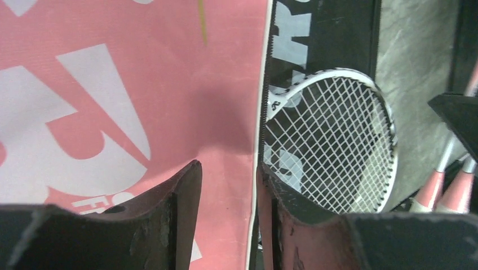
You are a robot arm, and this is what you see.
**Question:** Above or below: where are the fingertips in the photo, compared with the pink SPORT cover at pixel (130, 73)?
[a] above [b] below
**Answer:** b

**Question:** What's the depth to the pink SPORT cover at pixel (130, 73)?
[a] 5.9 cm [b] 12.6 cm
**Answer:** b

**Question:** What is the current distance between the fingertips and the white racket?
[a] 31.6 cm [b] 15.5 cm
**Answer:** b

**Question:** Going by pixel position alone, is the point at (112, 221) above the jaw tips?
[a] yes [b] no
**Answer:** b

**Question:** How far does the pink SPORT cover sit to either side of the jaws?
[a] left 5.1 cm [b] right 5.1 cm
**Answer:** a

